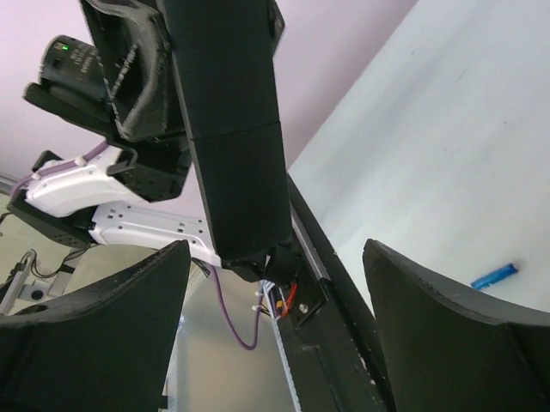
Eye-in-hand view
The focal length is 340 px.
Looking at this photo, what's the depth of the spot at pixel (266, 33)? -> The distance between the lens and the spot at pixel (266, 33) is 12.5 centimeters.
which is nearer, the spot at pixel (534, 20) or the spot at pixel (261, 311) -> In the depth comparison of the spot at pixel (534, 20) and the spot at pixel (261, 311), the closer one is the spot at pixel (534, 20).
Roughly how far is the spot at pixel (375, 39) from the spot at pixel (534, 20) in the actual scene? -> The direct distance between the spot at pixel (375, 39) and the spot at pixel (534, 20) works out to 32.6 centimeters.
